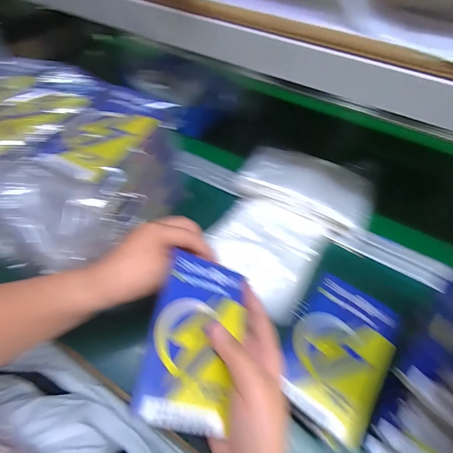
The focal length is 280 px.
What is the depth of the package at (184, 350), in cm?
23.5
